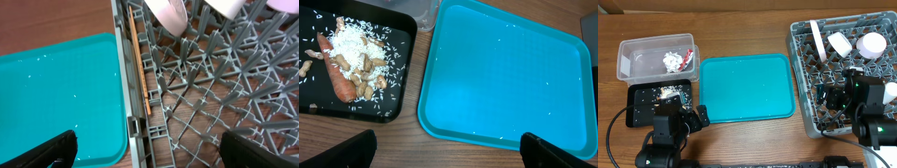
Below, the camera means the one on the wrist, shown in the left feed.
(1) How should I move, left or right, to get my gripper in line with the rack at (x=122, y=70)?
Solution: Left.
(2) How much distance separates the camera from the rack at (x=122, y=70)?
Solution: 243 mm.
